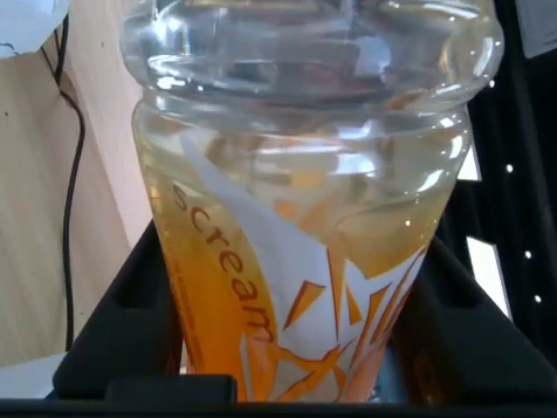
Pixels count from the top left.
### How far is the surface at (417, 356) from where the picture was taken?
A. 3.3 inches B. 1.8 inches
A

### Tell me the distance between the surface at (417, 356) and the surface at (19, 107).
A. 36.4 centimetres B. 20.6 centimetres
A

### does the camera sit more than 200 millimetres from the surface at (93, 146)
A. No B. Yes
B

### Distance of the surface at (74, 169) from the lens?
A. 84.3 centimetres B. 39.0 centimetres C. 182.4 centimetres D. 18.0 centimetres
B

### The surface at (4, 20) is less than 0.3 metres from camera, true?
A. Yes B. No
A

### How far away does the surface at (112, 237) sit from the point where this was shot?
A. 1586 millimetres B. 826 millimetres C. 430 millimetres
C

